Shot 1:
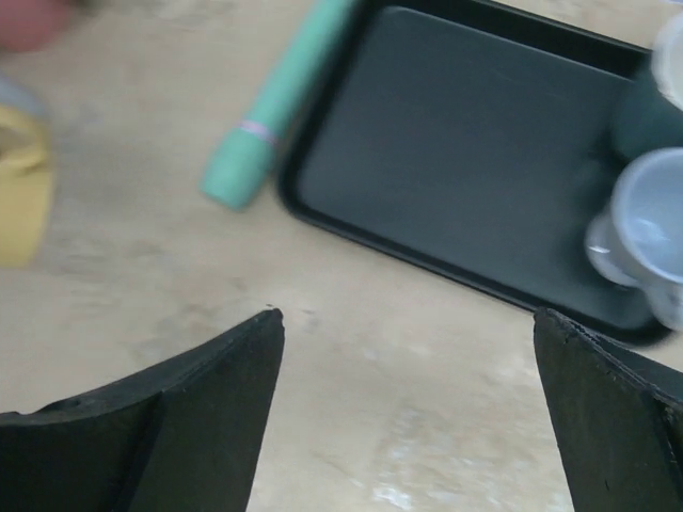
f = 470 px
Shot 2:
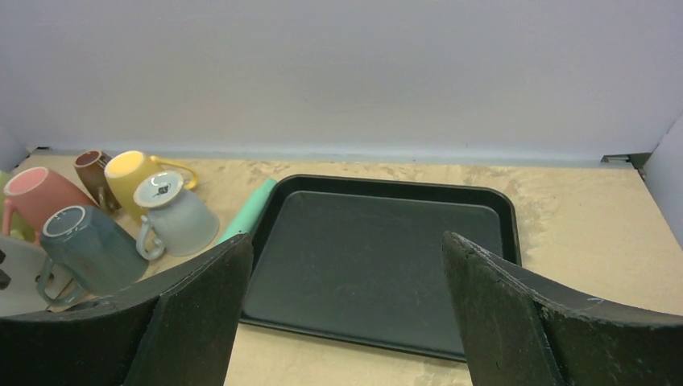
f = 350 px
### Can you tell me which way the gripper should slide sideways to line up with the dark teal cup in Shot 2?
left

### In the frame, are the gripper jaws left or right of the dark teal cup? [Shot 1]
left

